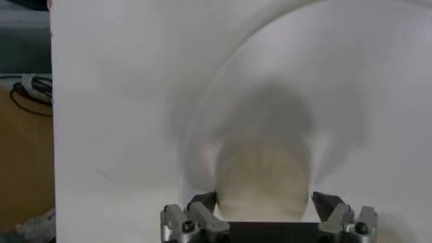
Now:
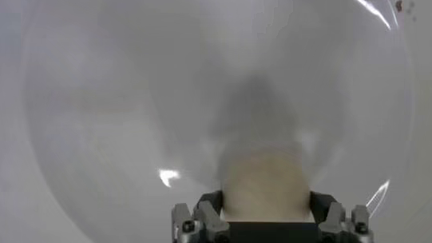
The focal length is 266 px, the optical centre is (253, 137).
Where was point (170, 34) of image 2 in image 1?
[299, 117]
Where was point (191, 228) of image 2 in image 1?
on the gripper
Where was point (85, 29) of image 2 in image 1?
[231, 114]
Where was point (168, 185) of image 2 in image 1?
out of view
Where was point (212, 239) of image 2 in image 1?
on the gripper
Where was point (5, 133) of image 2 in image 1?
[153, 195]
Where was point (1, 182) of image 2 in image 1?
[146, 236]
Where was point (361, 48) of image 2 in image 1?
out of view
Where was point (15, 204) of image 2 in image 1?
out of view
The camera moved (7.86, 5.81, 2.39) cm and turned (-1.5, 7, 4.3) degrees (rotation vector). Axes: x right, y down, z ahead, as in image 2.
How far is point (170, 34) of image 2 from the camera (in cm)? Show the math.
Match in image 1: (299, 117)
Lens distortion: small
With the camera's turn undone = (299, 117) rotated by (1.5, -7, -4.3) degrees = (264, 108)
Parallax in x = 264 − 170 = 94 px
Pixels from centre = 264 − 253 = 11 px
Depth = (focal length × move right − pixels from centre × move ahead) / parallax = (266 × 7.86 − 11 × 2.39) / 94 = (2090.76 − 26.29) / 94 = 2064.47 / 94 = 22.0 cm
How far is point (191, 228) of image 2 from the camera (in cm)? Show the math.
Match in image 1: it moves with the camera, so can't triangulate
Estimated depth ≈ 14.7 cm
